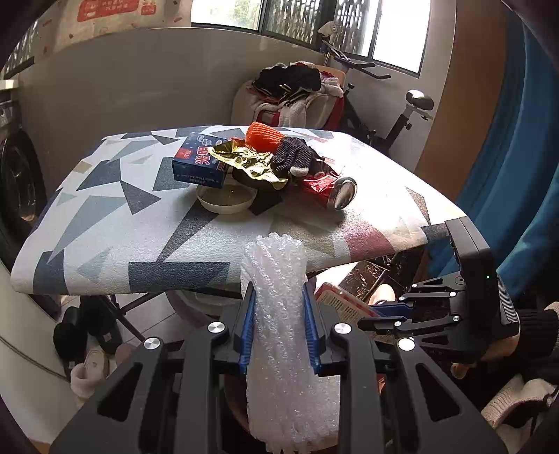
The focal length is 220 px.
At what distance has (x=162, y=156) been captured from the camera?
40.9cm

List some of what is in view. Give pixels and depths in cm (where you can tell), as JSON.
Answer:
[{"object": "white bubble-wrap wad", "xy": [279, 279], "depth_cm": 12.2}, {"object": "exercise bike", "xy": [398, 115]}, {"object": "patterned table", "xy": [115, 223], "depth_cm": 23.8}, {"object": "blue curtain", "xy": [516, 174]}]

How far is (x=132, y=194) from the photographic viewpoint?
0.957 ft

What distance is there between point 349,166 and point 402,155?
117.2 cm

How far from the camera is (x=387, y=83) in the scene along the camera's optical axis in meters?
1.207

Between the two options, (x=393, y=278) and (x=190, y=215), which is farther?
(x=393, y=278)

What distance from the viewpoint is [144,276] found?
19.5cm

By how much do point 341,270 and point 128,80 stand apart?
1.417 meters

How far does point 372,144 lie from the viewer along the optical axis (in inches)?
49.74

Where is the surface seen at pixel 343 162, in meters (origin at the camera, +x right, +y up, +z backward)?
(0.165, 0.176, -0.500)

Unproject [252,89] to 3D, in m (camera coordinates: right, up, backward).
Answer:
(-0.161, 0.891, -1.121)

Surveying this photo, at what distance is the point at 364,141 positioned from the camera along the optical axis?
4.084 ft

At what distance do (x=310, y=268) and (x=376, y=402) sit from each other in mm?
208

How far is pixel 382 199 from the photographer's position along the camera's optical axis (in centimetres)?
38.2

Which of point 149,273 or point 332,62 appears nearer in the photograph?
point 149,273

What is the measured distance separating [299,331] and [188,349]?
0.062m

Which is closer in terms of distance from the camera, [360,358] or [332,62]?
[360,358]

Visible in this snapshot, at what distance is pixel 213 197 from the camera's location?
1.009ft
